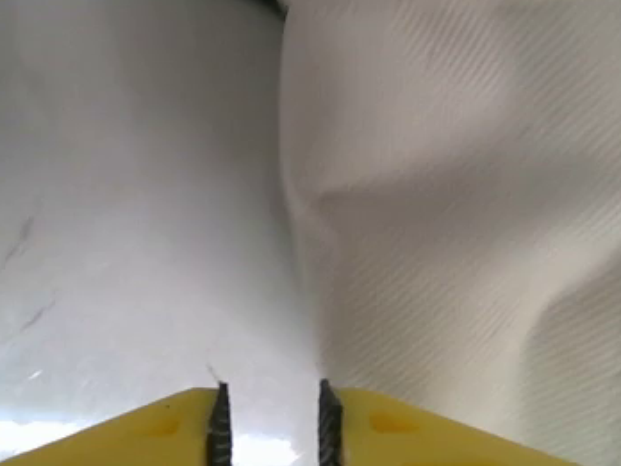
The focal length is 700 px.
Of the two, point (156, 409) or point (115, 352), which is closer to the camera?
point (156, 409)

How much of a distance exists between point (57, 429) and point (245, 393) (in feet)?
0.131

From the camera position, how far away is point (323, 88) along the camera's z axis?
0.113 metres

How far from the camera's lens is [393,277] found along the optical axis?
0.122m

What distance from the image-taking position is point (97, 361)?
0.139 metres

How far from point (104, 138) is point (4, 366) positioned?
47mm

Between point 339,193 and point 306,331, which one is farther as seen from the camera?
point 306,331

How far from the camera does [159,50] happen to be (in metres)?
0.129

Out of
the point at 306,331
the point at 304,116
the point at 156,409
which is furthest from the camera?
the point at 306,331

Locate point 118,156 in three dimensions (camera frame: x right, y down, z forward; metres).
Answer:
(-0.036, -0.015, 0.130)

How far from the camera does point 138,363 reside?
144 millimetres

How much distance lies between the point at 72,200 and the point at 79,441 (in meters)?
0.062

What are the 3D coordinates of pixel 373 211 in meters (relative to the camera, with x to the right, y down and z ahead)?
(0.010, -0.004, 0.119)

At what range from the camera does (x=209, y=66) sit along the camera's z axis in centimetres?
13.5

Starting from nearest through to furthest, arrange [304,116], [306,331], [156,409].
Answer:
1. [156,409]
2. [304,116]
3. [306,331]

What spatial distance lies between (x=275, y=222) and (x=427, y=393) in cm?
4.8

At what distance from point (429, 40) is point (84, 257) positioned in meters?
0.075

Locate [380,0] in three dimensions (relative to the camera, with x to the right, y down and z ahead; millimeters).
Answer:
(11, -36, 105)

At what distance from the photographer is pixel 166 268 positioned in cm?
14.1

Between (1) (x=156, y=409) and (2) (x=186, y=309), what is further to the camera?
(2) (x=186, y=309)

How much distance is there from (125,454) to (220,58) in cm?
8.4

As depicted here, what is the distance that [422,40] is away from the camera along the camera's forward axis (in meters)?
0.106

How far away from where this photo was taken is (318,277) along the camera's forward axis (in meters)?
0.126
